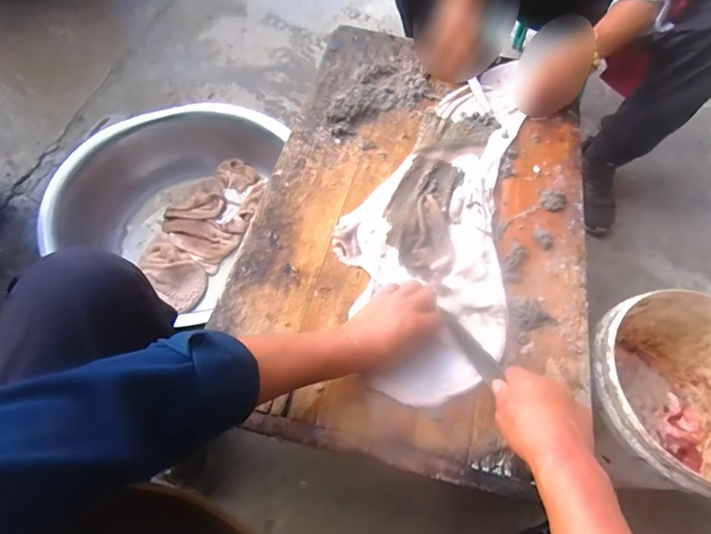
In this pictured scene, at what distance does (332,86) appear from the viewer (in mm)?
791

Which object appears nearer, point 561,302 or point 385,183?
point 561,302

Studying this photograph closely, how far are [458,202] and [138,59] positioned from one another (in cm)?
114.2

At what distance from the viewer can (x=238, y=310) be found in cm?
56.7

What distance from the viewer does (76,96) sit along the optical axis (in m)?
1.234

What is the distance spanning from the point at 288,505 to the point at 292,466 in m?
0.062

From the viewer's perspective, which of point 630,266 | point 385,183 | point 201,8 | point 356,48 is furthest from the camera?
point 201,8

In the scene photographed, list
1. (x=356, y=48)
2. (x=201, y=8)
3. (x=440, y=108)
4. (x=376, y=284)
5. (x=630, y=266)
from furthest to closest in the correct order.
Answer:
(x=201, y=8)
(x=630, y=266)
(x=356, y=48)
(x=440, y=108)
(x=376, y=284)

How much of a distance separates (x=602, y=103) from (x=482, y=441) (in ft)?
4.172

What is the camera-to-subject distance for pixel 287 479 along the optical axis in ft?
2.579

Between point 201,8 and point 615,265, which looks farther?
point 201,8

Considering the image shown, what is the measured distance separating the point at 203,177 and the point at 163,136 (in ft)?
0.421

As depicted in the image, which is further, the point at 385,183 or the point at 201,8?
the point at 201,8

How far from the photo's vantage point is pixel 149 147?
0.995 m

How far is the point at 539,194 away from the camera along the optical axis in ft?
2.272

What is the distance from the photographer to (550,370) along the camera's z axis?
1.821 feet

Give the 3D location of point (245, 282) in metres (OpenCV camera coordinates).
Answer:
(-0.152, 0.021, 0.588)

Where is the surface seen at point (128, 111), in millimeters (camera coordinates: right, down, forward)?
(-623, -426, 1167)

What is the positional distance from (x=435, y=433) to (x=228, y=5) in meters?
1.527

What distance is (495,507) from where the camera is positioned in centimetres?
74.7

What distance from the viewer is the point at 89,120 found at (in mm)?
1157

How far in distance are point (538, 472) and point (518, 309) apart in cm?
25.4

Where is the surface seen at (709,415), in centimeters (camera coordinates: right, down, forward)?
(61.2, 25.7, 73.5)
